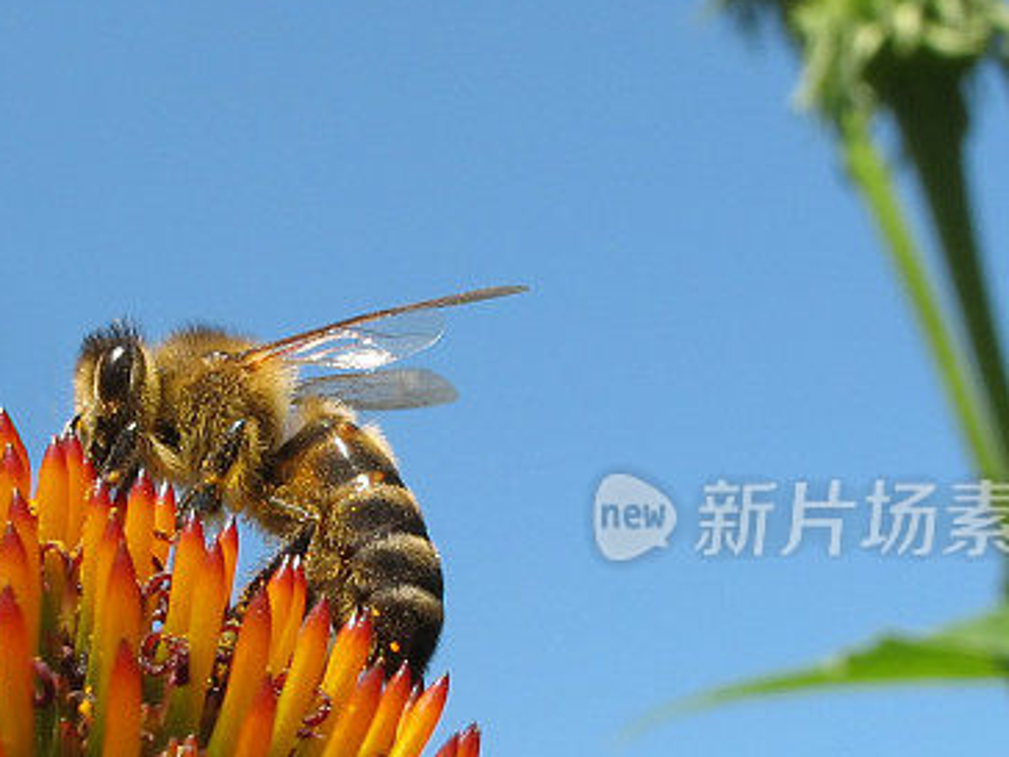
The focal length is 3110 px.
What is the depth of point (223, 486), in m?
0.296
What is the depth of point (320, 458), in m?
0.292
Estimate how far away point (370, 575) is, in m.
0.276
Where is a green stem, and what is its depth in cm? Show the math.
Pixel: (916, 284)
Opposite edges: (846, 112), (993, 472)
Apparent size = sqrt((993 - 846)^2 + (472 - 112)^2) = 389 px
True size ≈ 5.9 cm
Depth = focal length * true size / apparent size = 3110 * 5.9 / 389 = 47.2 cm
